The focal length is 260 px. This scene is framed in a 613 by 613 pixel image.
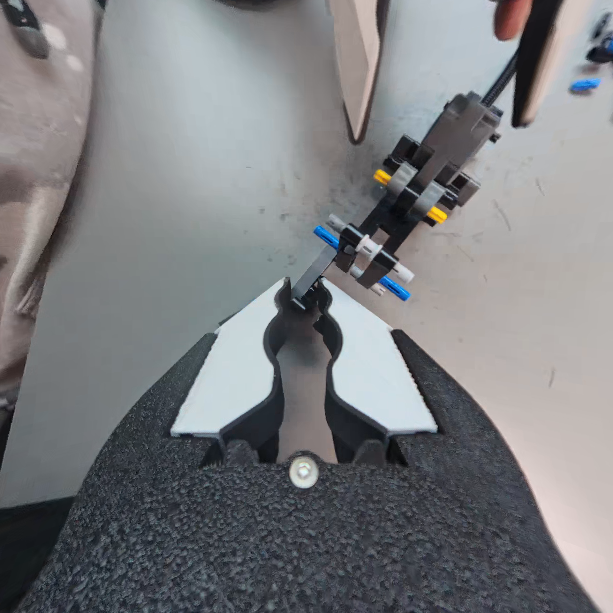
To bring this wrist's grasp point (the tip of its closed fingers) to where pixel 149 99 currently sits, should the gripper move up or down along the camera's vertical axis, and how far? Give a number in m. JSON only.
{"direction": "up", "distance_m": 0.119}

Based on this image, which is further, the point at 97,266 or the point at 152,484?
the point at 97,266

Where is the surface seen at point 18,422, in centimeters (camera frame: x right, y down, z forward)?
(-16.9, 6.8, 15.1)

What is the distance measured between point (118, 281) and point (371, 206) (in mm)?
166

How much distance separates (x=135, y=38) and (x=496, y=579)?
289 mm

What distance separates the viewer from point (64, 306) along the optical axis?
0.156 meters

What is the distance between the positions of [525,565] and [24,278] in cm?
23.0

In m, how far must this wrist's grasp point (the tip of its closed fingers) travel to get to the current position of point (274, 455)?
0.106

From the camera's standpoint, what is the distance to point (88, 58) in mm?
147

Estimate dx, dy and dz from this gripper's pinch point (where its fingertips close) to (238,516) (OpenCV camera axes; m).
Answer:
(-0.012, 0.052, -0.107)

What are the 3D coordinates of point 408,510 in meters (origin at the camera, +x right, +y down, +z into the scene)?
(0.018, 0.037, 0.046)

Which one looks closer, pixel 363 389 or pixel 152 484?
pixel 152 484

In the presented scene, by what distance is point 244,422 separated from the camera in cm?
6.5

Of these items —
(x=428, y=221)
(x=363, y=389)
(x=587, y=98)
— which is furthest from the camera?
(x=587, y=98)

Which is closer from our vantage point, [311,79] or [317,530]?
[317,530]

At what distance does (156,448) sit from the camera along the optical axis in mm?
59

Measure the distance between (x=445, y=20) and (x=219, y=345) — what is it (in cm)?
26.0

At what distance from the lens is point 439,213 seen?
0.127 meters

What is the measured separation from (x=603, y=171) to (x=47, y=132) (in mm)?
335

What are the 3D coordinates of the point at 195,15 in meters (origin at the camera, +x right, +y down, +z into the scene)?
(-0.073, -0.193, 0.170)

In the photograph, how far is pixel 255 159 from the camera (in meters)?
0.166

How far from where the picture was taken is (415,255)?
0.545 ft

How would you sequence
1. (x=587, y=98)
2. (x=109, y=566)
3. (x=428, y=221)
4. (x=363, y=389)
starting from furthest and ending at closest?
(x=587, y=98) → (x=428, y=221) → (x=363, y=389) → (x=109, y=566)

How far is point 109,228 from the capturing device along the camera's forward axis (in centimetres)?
16.0

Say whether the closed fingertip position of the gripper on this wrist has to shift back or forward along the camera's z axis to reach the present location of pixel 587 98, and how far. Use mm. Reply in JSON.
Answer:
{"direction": "forward", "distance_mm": 24}

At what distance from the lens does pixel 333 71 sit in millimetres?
172
